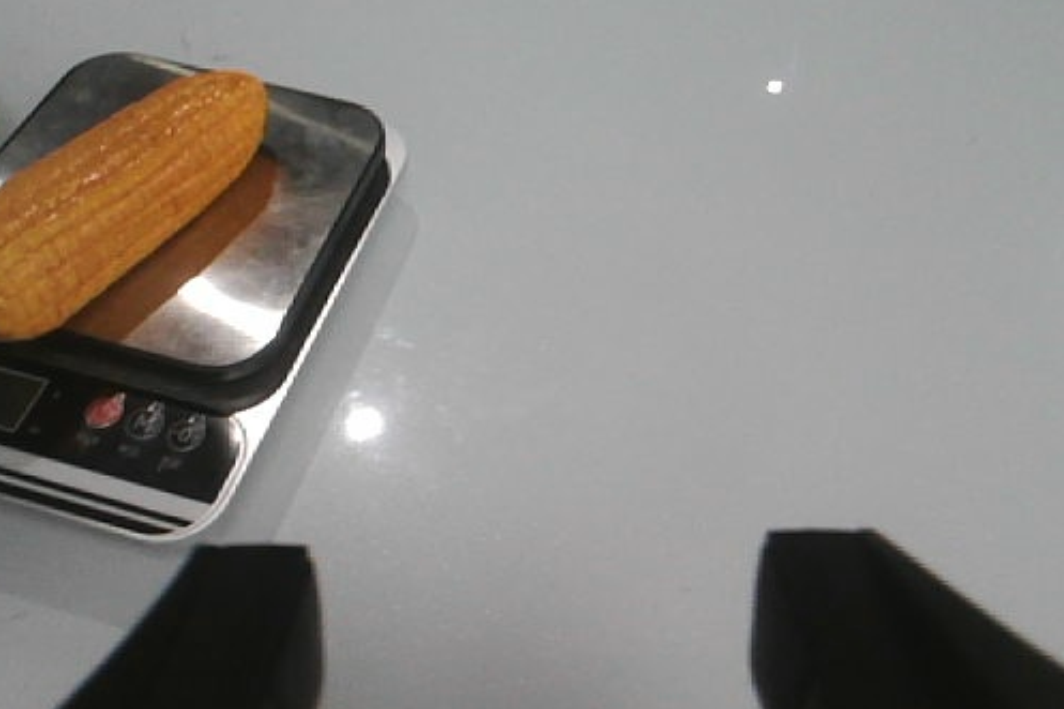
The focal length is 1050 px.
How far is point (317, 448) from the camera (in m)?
0.368
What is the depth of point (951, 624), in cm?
9.9
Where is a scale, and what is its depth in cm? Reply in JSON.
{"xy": [123, 420], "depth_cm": 34.6}
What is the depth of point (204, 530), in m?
0.325
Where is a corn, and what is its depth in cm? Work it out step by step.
Pixel: (80, 217)
Edge pixels: (64, 146), (144, 257)
Apparent span = sqrt((144 - 64)**2 + (257 - 146)**2) = 137 px
True span ~ 4.3 cm
Distance = focal length * true span / apparent span = 1050 * 4.3 / 137 = 33.0 cm
